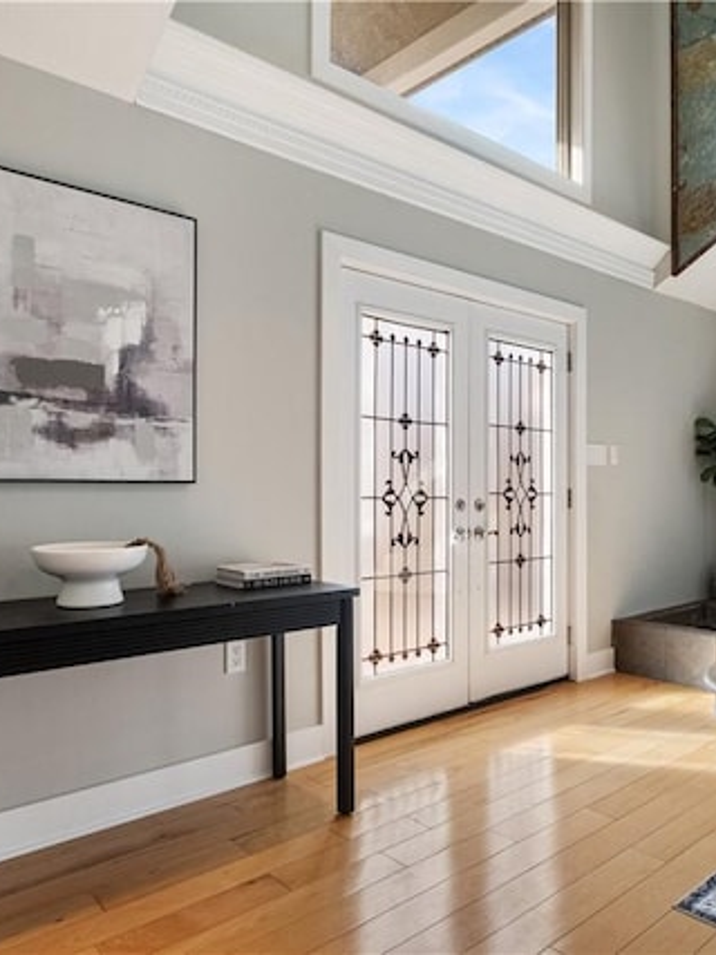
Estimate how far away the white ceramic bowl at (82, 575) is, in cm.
218.0
